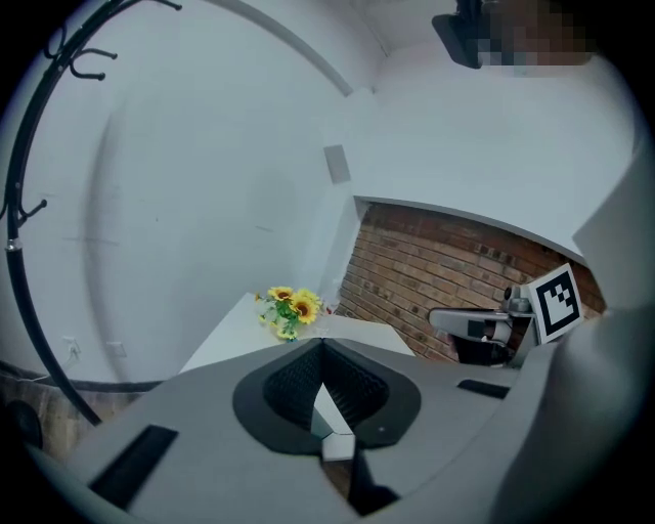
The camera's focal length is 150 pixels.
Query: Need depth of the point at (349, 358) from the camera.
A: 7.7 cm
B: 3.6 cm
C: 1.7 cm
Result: A: 7.7 cm
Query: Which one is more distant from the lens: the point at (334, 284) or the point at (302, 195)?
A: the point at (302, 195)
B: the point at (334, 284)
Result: B: the point at (334, 284)
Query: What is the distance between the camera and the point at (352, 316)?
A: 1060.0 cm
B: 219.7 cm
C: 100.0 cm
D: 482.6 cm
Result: C: 100.0 cm
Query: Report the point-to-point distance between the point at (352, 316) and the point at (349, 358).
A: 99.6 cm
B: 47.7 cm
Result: A: 99.6 cm
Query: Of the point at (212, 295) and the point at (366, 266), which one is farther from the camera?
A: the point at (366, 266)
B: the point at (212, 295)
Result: A: the point at (366, 266)
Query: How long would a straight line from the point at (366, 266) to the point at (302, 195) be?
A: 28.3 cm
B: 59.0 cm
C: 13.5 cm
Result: B: 59.0 cm
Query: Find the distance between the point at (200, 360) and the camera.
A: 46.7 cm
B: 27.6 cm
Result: B: 27.6 cm
